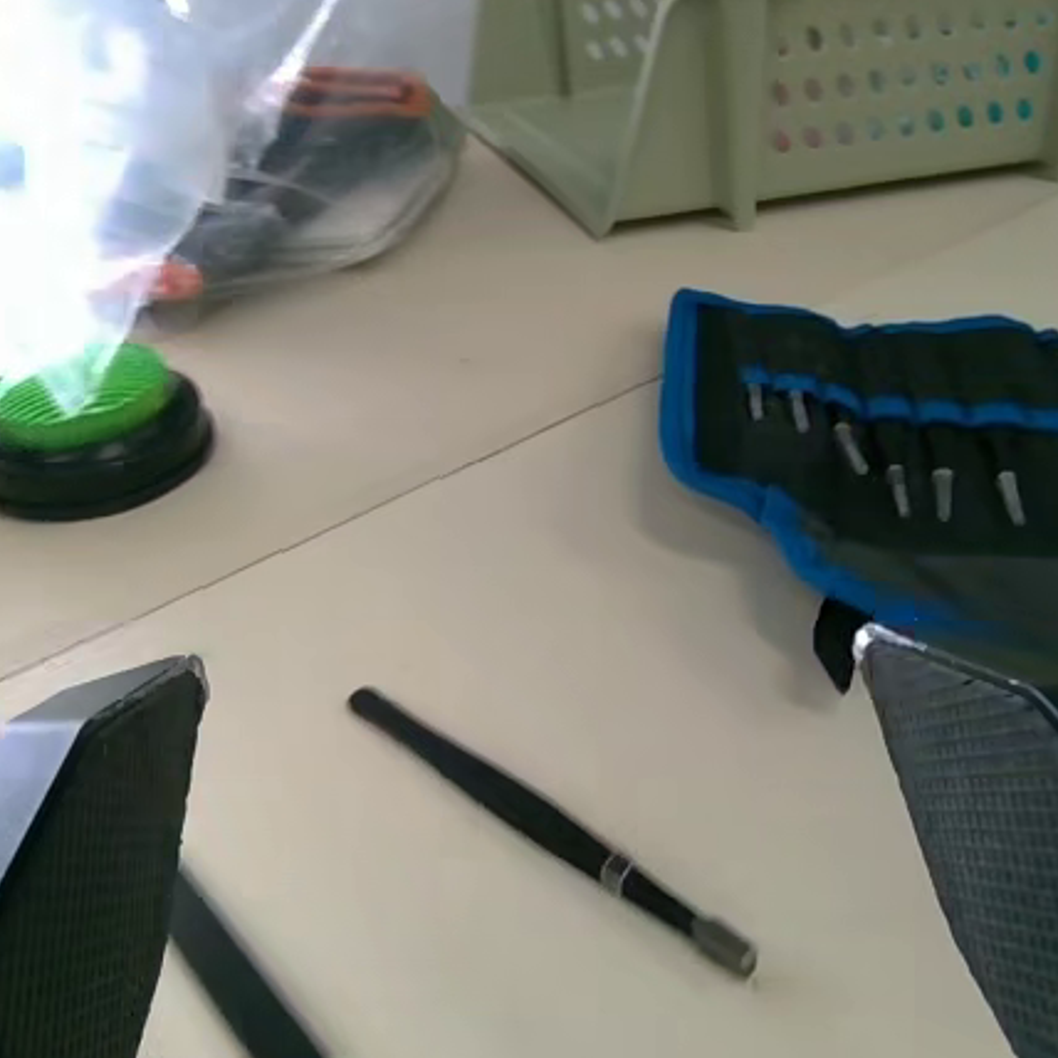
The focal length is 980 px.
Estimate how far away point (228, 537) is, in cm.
33.9
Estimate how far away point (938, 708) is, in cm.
8.7
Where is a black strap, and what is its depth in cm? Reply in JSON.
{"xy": [273, 1036], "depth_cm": 19.2}
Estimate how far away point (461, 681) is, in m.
0.276
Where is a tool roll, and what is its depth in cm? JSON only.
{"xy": [1002, 480], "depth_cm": 30.6}
